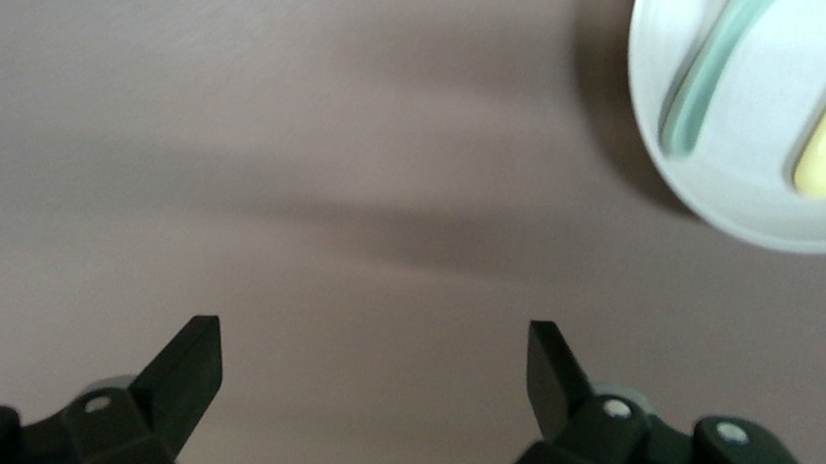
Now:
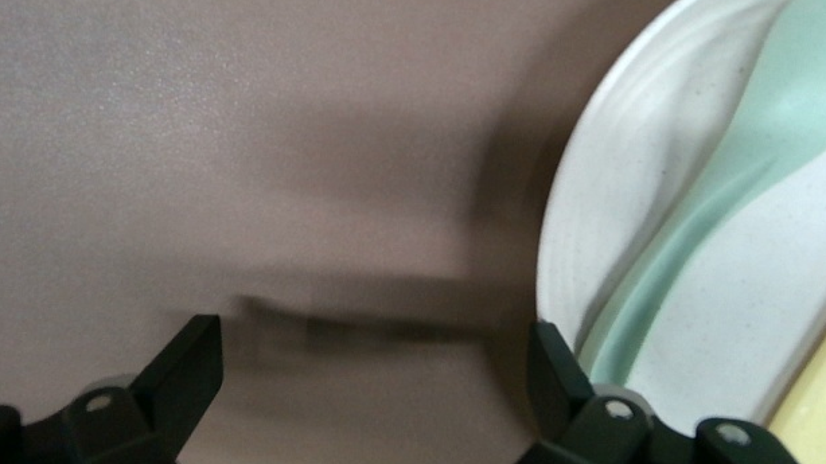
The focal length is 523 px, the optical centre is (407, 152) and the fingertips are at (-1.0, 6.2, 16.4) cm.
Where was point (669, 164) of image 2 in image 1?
out of view
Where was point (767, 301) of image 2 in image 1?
[794, 72]
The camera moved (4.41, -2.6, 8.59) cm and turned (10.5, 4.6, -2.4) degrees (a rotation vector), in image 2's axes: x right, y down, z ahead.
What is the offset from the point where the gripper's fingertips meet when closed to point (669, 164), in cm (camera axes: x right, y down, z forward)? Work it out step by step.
Same point in image 1: out of view, so can't triangulate
Depth ≈ 16.7 cm
Right of the camera = (x - centre x) · depth / focal length = (669 - 407) · 16.7 / 523 = 8.4 cm
Down from the camera = (y - centre y) · depth / focal length = (164 - 152) · 16.7 / 523 = 0.4 cm
From the fingertips = (right, down, depth) - fingertips = (8.4, 0.4, 16.7) - (-1.0, 6.2, 16.4) = (9.4, -5.8, 0.3) cm
Would closing now pinch that exact spot? no
